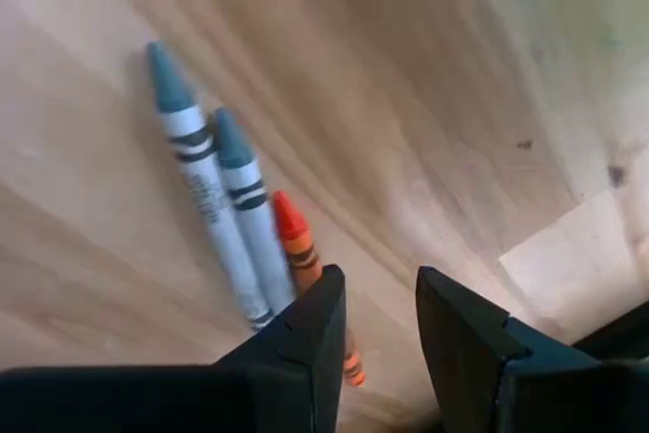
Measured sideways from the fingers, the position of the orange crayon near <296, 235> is 2.5cm to the left.
